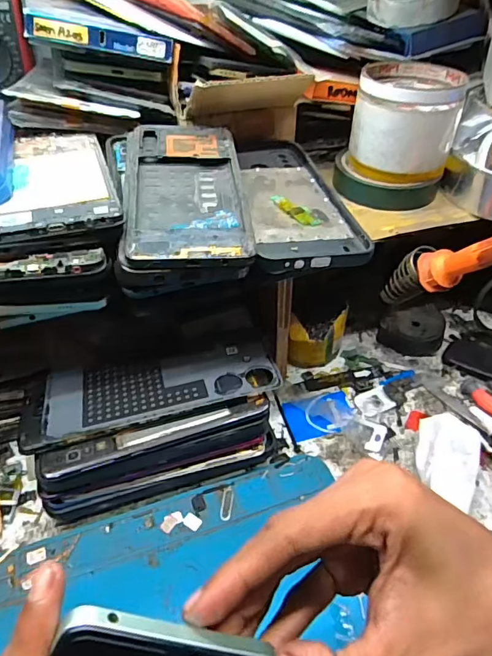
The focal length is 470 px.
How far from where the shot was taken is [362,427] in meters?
0.399

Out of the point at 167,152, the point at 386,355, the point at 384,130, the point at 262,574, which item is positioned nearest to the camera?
the point at 262,574

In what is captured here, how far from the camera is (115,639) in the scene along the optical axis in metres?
0.145

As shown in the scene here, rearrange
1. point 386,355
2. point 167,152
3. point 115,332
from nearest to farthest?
point 167,152 < point 115,332 < point 386,355

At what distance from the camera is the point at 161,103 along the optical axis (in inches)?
14.55

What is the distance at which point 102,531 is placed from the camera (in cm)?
33.7

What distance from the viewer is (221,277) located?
28.0 cm

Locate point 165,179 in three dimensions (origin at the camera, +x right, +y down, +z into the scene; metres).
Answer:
(-0.054, -0.100, 0.315)

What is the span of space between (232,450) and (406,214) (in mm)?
239

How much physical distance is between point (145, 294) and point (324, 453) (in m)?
0.207

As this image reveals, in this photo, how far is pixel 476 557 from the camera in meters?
0.167

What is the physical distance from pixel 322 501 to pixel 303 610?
57 mm

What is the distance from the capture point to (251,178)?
356 millimetres

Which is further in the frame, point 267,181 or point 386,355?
point 386,355

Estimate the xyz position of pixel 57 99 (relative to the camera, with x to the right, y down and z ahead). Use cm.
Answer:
(-13.3, -16.2, 33.1)

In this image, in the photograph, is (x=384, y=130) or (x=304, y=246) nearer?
(x=304, y=246)

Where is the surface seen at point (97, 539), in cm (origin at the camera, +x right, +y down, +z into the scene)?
(-10.5, 15.0, 33.3)

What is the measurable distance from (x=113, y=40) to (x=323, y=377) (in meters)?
0.320

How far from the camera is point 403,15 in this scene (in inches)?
16.18

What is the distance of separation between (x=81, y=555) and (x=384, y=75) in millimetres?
454

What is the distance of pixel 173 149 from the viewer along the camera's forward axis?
1.084ft

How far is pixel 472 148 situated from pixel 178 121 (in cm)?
24.3
